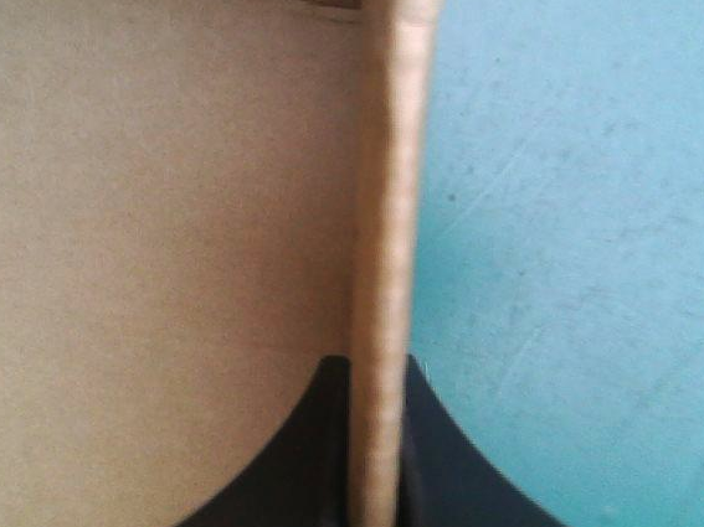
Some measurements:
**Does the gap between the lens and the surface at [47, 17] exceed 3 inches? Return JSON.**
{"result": true}

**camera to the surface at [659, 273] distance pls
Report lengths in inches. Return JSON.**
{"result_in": 7.0}

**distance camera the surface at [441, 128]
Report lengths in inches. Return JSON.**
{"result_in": 6.6}

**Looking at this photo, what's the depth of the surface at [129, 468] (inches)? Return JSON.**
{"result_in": 7.2}

